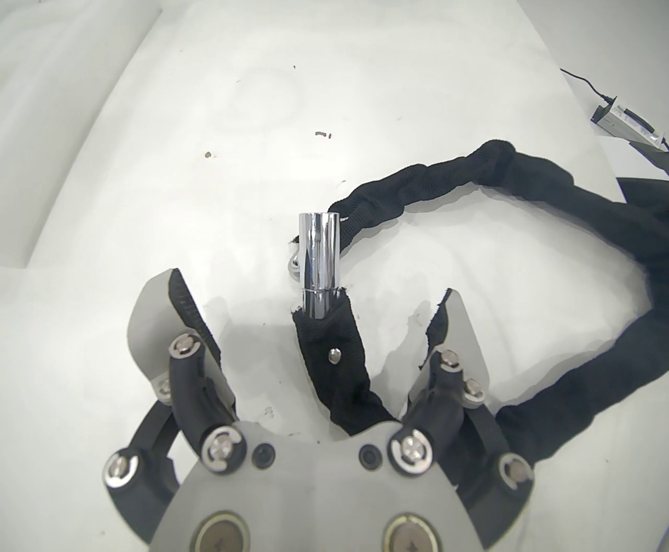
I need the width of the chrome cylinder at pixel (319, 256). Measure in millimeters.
about 18 millimeters
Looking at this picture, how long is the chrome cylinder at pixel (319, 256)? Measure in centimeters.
about 4.8 centimeters
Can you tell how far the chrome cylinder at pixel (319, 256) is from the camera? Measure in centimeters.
about 11.4 centimeters
